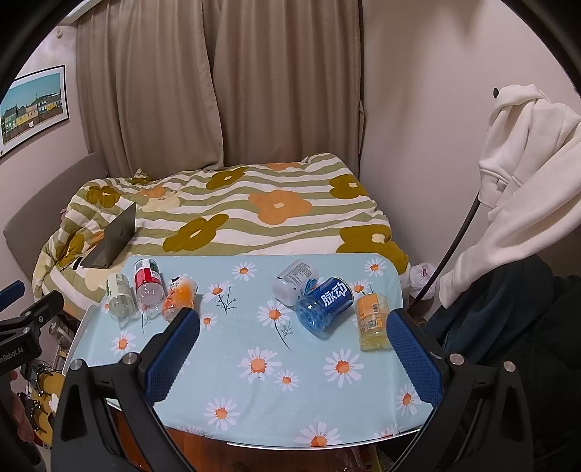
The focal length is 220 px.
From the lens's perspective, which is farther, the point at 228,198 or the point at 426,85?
the point at 228,198

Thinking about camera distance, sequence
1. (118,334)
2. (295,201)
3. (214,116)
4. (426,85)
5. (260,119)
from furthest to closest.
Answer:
(260,119), (214,116), (295,201), (426,85), (118,334)

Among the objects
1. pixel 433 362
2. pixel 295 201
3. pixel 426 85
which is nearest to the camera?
pixel 433 362

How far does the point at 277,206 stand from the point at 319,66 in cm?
106.4

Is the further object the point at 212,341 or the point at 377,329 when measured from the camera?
the point at 212,341

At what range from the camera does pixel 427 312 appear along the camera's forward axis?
2.633ft

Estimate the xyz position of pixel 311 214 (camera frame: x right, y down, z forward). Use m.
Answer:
(0.086, -0.140, 0.955)

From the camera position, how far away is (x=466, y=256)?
0.230m

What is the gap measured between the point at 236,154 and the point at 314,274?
1.373 m

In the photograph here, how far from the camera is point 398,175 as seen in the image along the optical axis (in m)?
0.979

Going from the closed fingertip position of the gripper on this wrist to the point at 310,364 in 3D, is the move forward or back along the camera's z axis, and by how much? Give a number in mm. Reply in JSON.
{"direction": "forward", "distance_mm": 190}

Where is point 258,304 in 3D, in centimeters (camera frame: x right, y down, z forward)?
(-6.3, 10.9, 41.3)

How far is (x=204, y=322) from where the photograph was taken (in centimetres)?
37.9

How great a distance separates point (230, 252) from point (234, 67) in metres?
1.232

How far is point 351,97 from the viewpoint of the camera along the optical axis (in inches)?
47.92

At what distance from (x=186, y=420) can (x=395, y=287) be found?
0.439 meters

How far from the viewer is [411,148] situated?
0.818 metres

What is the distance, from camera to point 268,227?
0.904 metres

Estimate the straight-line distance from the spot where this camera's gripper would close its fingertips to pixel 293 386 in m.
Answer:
0.237

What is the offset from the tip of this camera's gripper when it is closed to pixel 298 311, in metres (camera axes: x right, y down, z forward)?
(0.011, 0.071, 0.236)

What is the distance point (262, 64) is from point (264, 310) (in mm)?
1471

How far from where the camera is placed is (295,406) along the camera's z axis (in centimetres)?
26.5

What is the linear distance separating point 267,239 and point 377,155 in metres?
0.871

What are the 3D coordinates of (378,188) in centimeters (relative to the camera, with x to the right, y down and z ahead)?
(52.1, -35.4, 124.0)

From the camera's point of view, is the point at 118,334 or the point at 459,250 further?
the point at 459,250

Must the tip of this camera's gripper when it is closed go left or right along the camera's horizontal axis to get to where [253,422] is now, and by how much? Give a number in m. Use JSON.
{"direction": "left", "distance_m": 0.055}

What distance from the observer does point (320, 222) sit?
904 millimetres
